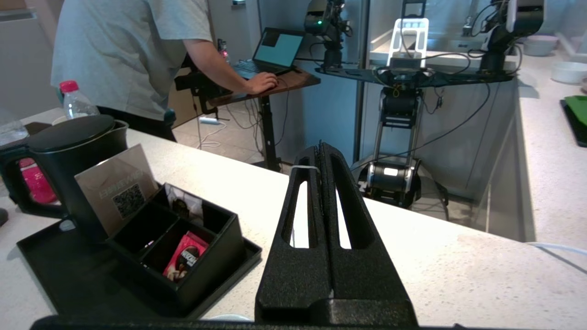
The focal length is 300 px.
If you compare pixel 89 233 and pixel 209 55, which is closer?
pixel 89 233

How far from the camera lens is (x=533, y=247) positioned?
442mm

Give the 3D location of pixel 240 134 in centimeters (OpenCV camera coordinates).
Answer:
(-45.3, -26.4, 250.4)

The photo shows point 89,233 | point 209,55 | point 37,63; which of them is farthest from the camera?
point 37,63

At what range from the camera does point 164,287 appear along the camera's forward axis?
0.373 m

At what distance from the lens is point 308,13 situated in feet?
3.555

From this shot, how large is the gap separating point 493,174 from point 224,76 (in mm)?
1074

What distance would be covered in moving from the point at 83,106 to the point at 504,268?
0.869 m

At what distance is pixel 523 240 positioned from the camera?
50.2 centimetres

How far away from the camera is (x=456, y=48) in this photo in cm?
142.3

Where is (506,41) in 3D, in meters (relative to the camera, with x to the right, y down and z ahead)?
(0.729, -0.428, 1.007)

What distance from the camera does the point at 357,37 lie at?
142.1 centimetres

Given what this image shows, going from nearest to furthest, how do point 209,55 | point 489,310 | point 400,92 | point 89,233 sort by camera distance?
1. point 489,310
2. point 89,233
3. point 209,55
4. point 400,92

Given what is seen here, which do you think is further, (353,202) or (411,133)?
(411,133)

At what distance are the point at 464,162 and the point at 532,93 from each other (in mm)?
547

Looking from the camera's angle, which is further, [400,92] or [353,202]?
[400,92]

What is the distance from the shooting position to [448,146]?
4.670 ft

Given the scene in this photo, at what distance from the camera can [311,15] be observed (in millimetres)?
1078

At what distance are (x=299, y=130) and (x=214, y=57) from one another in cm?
88.4

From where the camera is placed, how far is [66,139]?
435 mm

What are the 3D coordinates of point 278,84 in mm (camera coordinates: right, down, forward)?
(-71, -352, 1283)

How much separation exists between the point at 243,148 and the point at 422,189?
137.5 cm

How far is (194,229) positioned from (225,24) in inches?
125.20
